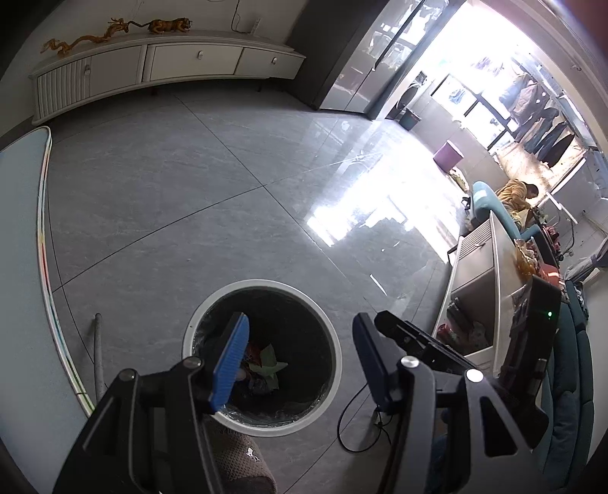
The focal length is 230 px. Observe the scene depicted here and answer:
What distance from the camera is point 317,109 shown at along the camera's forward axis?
156.4 cm

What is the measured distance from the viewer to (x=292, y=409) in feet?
1.115

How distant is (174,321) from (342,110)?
209.0cm

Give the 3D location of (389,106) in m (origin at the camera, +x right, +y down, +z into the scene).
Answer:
(1.009, -1.706, 2.125)

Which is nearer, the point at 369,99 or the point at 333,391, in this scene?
the point at 333,391

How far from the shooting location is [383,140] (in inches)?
75.72

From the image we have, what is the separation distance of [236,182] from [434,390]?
0.893 metres

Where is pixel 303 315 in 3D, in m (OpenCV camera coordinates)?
(0.004, 0.097, 0.372)

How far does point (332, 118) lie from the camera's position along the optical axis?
5.364 ft

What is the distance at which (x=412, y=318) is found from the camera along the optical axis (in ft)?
2.866

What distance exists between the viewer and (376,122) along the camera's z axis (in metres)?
2.183

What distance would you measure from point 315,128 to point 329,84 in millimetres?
421

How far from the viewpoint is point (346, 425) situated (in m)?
0.539

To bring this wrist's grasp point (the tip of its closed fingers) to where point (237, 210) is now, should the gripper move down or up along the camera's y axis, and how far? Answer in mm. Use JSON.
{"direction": "up", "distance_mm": 191}

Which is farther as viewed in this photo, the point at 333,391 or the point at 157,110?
the point at 157,110

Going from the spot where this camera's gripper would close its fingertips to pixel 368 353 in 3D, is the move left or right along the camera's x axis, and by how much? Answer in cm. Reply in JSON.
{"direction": "right", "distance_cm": 2.9}

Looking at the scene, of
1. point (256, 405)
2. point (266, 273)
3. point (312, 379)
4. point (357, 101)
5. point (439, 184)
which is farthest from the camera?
point (439, 184)

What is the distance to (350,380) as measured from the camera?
2.039ft

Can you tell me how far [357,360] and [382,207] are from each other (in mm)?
843

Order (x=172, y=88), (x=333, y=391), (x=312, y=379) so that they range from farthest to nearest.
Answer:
(x=172, y=88), (x=312, y=379), (x=333, y=391)

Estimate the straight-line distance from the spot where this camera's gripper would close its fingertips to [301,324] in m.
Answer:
0.265

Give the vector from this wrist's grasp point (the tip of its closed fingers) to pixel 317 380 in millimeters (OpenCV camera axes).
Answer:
(28, 174, 222)

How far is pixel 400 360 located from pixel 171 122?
1230 millimetres

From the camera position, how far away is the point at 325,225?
919 millimetres

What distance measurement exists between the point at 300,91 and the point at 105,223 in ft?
5.482

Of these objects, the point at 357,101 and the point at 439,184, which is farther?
the point at 439,184

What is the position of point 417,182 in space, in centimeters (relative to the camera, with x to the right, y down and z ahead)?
(97.1, -61.4, 171.1)
